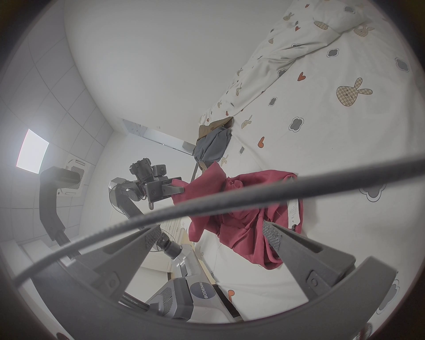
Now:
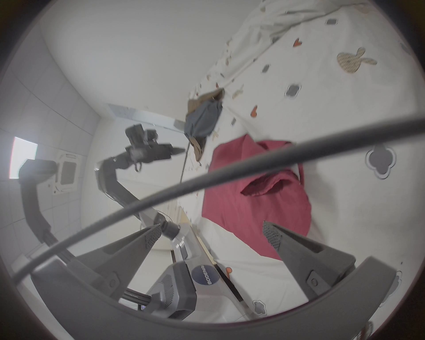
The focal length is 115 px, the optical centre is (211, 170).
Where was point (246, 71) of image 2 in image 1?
[254, 103]
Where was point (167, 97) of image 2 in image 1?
[179, 120]
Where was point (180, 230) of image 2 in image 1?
[181, 250]
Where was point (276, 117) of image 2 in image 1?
[281, 149]
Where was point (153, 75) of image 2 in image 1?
[168, 98]
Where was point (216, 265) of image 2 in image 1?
[215, 286]
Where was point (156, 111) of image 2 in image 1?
[167, 132]
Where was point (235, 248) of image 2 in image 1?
[238, 271]
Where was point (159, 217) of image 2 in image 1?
[163, 235]
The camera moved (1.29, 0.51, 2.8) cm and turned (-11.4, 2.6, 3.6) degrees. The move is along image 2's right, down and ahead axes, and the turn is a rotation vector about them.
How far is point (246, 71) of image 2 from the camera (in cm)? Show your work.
Same point in image 1: (254, 103)
Lens distortion: too large to triangulate
Estimated depth ≈ 42.5 cm
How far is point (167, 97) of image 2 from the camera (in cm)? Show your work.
Same point in image 1: (179, 120)
Lens distortion: too large to triangulate
Estimated depth ≈ 157.3 cm
